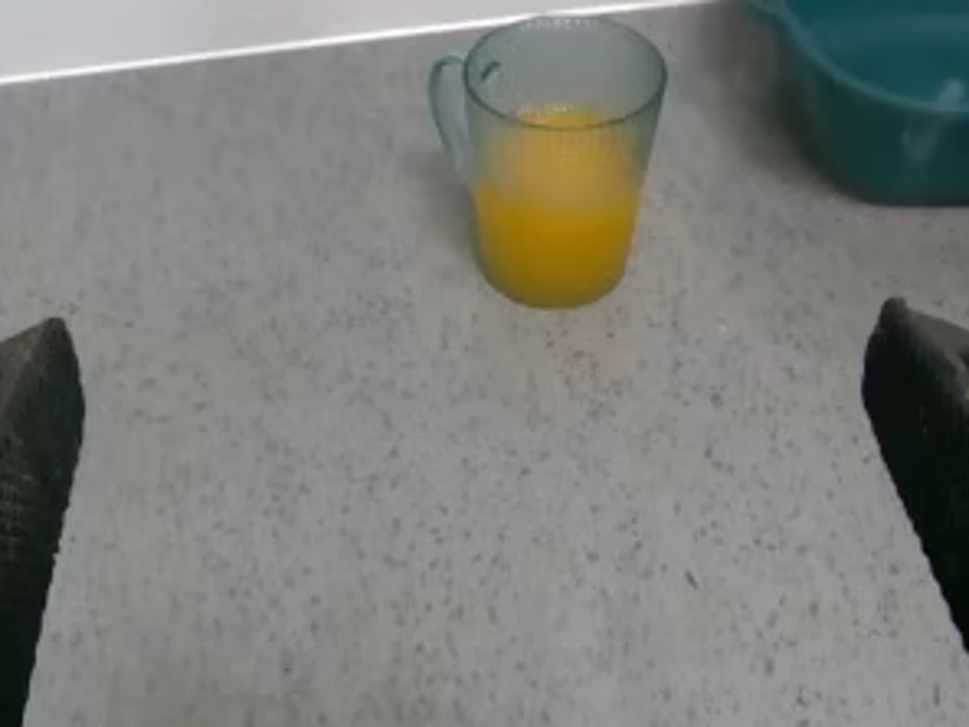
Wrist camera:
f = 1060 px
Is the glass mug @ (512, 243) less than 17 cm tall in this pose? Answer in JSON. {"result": true}
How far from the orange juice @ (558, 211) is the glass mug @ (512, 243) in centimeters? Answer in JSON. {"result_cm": 3.3}
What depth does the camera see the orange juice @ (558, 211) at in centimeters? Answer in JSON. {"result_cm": 44.8}
